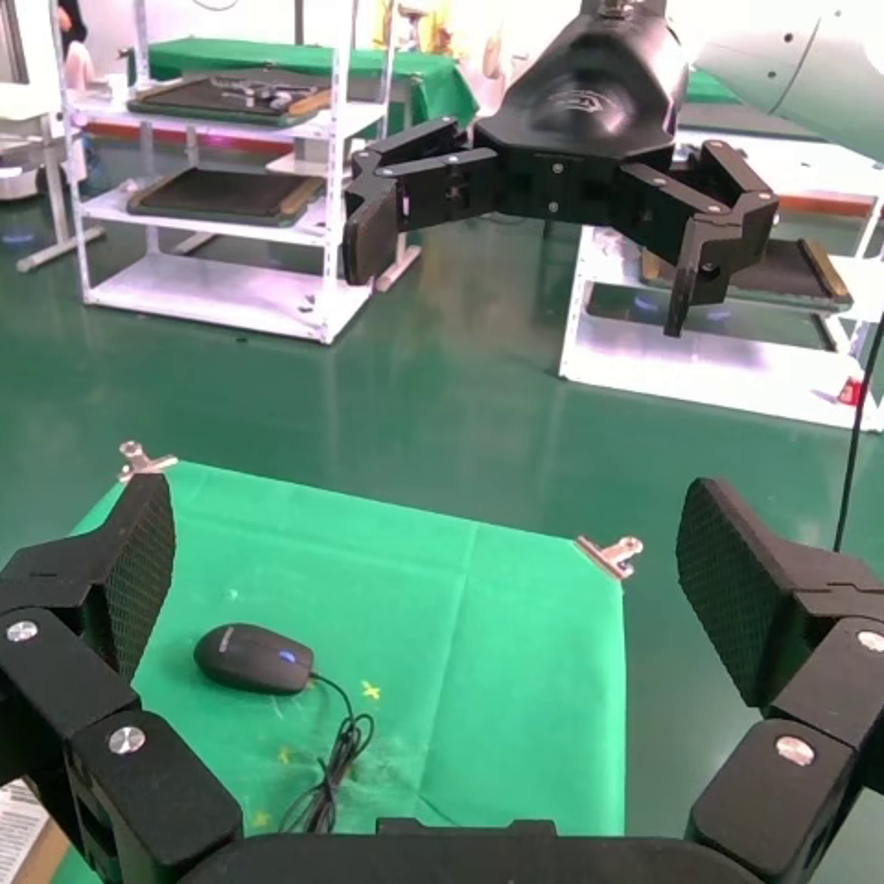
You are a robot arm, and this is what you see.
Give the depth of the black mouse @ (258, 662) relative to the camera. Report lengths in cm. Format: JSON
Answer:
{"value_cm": 67.3}
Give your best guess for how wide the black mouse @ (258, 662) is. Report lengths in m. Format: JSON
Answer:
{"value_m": 0.051}
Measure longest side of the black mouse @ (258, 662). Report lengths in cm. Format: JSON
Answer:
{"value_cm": 9.9}
